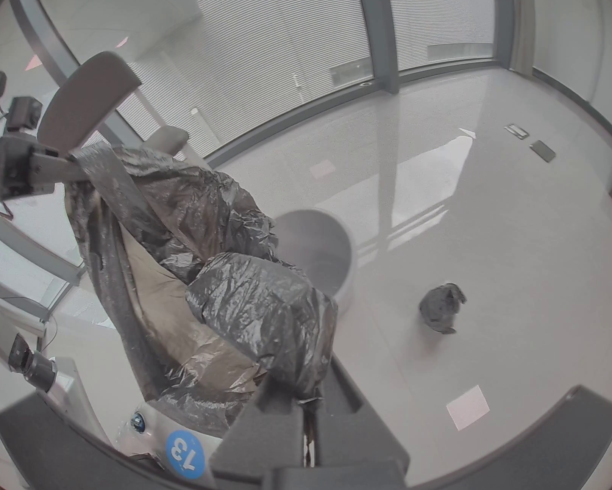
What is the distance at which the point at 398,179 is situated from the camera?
651 mm

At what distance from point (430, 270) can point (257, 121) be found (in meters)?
1.14

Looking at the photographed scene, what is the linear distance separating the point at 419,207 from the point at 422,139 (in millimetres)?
386

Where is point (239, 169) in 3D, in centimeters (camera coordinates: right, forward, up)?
(-35.7, 98.3, 40.7)

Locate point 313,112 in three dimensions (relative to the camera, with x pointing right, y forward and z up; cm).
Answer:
(4.1, 99.4, 76.1)

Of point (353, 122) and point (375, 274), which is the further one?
point (353, 122)

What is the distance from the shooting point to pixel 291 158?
88.7 centimetres

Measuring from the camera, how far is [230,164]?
1039 mm

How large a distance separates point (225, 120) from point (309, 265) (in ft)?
3.19

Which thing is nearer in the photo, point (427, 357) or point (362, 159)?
point (427, 357)

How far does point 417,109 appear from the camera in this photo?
2.673 feet

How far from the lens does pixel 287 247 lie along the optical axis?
1.572 feet

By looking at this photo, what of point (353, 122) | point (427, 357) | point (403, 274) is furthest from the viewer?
point (353, 122)

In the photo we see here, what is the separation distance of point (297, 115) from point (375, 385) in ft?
4.05

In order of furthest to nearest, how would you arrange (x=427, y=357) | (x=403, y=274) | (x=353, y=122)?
(x=353, y=122) > (x=403, y=274) > (x=427, y=357)

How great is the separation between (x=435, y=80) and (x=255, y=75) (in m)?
1.20

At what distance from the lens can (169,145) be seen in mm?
328

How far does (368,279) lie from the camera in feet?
1.73

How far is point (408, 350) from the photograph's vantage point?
411mm

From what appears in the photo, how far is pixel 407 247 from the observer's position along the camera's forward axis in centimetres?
53.3

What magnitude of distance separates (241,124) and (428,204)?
1.05 meters

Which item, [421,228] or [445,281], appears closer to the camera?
[445,281]

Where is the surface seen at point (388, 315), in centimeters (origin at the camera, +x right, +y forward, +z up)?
(21.3, 46.7, -18.1)
